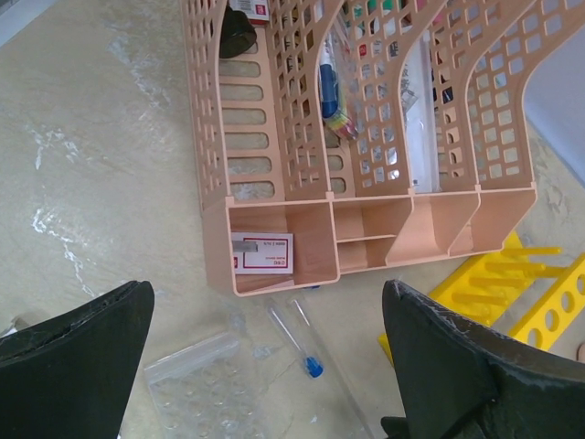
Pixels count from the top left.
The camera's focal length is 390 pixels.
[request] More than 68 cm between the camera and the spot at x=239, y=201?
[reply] No.
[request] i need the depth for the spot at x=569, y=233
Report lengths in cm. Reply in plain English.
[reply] The spot at x=569, y=233 sits about 55.8 cm away.
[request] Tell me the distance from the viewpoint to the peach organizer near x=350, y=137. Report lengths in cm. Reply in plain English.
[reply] Its depth is about 39.0 cm.
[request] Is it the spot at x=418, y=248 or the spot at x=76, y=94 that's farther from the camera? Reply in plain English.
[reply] The spot at x=418, y=248.
